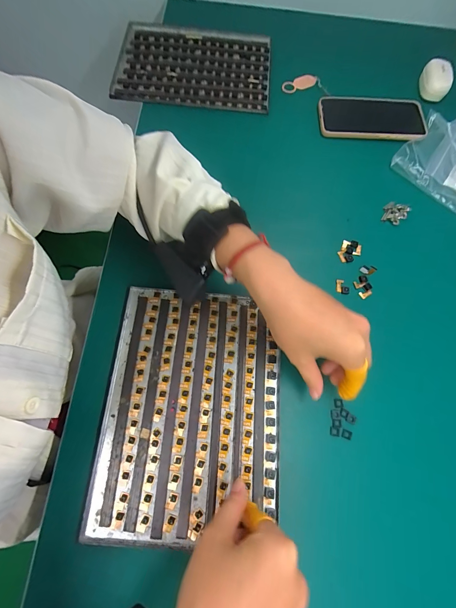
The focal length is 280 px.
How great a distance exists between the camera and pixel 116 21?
1.529 ft

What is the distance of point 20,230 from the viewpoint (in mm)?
209

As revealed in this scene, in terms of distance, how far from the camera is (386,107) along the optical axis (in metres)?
0.45

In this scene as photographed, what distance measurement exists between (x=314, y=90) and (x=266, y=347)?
0.44 m

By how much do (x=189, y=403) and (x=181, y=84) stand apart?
1.564 feet

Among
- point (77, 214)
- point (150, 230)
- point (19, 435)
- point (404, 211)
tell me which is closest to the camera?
point (19, 435)

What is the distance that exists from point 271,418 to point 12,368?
23.6 centimetres

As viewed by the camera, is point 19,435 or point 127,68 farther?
point 127,68

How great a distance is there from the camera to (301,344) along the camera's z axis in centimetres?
23.8

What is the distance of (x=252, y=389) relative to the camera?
1.000ft

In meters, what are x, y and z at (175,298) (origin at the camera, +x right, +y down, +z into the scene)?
(-0.063, -0.006, 0.332)

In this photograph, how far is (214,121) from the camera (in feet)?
1.41

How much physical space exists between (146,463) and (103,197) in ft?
0.85

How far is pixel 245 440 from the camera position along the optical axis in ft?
0.94

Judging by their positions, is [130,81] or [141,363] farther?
[130,81]

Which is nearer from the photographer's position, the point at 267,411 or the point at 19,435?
the point at 19,435

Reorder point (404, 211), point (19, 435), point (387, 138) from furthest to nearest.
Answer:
point (387, 138) → point (404, 211) → point (19, 435)

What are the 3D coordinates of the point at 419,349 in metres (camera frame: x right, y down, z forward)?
(0.299, 0.071, 0.434)

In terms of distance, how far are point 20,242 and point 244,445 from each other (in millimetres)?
272

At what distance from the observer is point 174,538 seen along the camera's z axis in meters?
0.26

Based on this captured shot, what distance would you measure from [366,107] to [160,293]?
455 millimetres

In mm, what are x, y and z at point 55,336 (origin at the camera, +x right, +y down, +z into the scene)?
(-151, 29, 244)

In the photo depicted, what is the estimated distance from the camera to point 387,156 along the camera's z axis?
1.386 feet
